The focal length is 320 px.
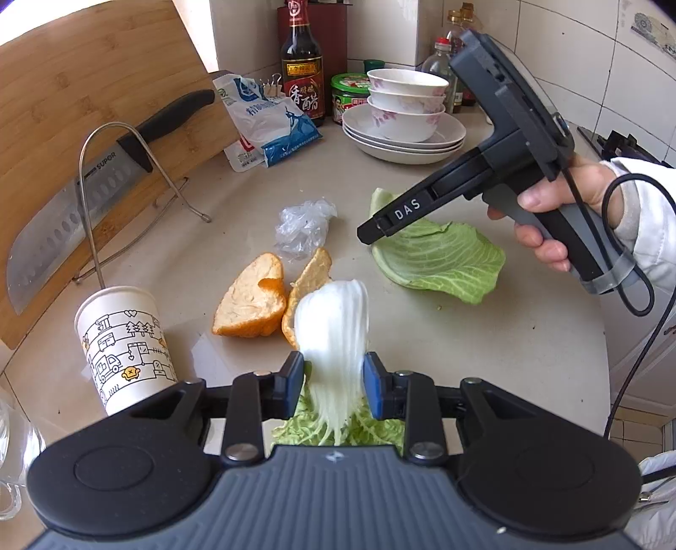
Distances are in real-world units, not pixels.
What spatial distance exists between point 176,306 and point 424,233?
0.232 meters

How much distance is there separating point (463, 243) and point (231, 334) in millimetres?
198

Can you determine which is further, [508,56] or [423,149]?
[423,149]

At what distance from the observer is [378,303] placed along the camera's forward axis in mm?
250

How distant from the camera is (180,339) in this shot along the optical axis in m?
0.228

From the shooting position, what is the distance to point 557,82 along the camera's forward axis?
0.630 meters

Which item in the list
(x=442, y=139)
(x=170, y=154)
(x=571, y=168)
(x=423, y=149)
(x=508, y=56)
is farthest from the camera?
(x=442, y=139)

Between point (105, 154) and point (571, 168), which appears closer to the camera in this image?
point (571, 168)

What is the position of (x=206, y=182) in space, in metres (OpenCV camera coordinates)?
(-0.173, -0.137, 0.388)

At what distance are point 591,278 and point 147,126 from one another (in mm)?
384

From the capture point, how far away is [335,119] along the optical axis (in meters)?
0.504

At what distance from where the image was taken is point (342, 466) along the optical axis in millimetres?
56

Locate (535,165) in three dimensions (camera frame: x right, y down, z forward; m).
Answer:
(0.115, -0.068, 0.144)

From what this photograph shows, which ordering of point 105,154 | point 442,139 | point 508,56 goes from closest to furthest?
1. point 508,56
2. point 105,154
3. point 442,139

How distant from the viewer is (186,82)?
11.04 inches

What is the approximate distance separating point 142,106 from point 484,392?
1.181ft

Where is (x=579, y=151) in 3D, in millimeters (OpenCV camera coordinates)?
(568, -308, 517)

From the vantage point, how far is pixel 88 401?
18.5cm

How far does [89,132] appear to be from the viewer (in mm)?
198

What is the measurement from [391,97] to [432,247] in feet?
0.697

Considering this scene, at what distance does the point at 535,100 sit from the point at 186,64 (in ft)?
1.183

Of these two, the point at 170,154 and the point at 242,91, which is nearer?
the point at 170,154

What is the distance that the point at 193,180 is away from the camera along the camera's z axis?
1.302 ft
